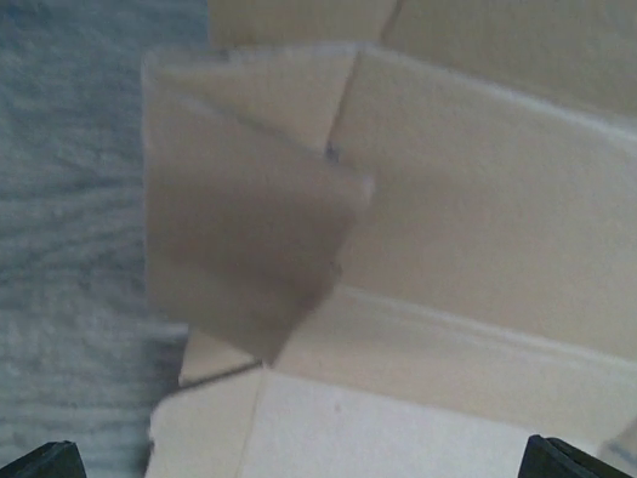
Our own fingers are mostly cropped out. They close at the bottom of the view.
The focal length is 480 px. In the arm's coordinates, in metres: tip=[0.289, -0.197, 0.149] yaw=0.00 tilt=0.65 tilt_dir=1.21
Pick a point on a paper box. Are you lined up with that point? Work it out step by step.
Paper box: pixel (501, 309)
Spot straight below the gripper: (226, 416)
Offset right in the image ≈ 0.094 m
Offset up in the image ≈ 0.043 m
Image right, in the arm's axes = (cos(yaw), sin(yaw)) = (cos(0.00), sin(0.00)) = (1.000, 0.000)
Image up, in the arm's axes = (-sin(yaw), cos(yaw)) = (0.000, 1.000)
Move = offset right × image right + offset up × image up = 0.094 × (1.000, 0.000) + 0.043 × (0.000, 1.000) = (0.094, 0.043) m
Target = tip + move = (0.289, -0.197) + (0.094, 0.043) = (0.383, -0.154) m
Distance to move = √(0.094² + 0.043²) = 0.103 m
Lined up (within 0.02 m)? 0.103 ≥ 0.02, so no
